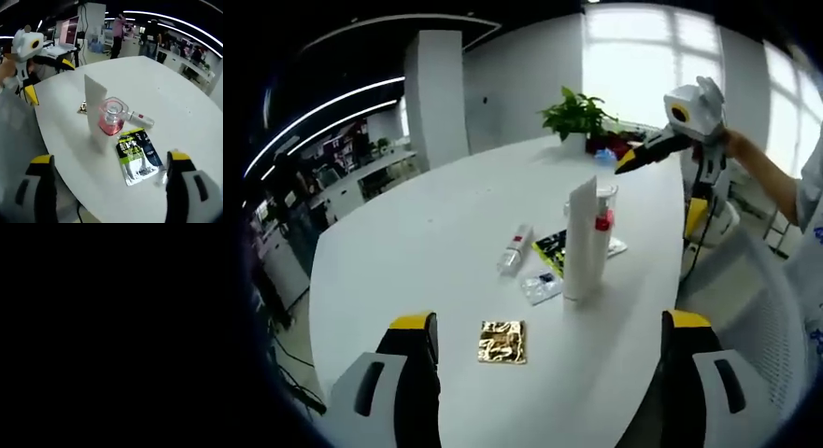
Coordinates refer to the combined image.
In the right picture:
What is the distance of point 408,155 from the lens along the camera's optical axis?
5.840 feet

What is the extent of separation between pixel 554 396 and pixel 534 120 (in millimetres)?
2733

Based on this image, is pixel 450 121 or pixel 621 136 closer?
pixel 621 136

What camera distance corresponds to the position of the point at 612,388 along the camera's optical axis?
0.553ft

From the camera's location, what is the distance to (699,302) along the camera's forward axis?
23.4 centimetres

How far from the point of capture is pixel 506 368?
20.1cm

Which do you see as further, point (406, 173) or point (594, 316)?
point (406, 173)

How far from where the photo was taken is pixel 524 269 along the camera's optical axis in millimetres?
343

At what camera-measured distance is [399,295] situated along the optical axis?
0.28 meters

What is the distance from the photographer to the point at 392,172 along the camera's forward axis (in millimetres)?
2368

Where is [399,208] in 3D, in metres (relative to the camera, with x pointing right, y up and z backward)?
(-0.516, 0.078, -0.578)

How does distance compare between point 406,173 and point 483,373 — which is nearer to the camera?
point 483,373

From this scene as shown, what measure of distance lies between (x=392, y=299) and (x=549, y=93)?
2573 millimetres

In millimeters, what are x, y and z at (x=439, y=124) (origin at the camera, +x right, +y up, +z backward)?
(-1375, 1404, -2100)

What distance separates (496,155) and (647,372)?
1175 mm

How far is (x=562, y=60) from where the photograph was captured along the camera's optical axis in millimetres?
1715

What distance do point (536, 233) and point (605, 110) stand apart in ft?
6.89

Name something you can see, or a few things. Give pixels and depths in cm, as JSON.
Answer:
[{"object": "white oval table", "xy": [441, 233], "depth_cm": 44.2}, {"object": "tall white tube", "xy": [583, 238], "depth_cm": 19.6}, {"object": "green-and-black sachet", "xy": [552, 250], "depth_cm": 38.0}, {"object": "small white tube", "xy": [514, 249], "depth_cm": 34.6}, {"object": "gold foil square", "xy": [502, 342], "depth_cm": 23.0}]
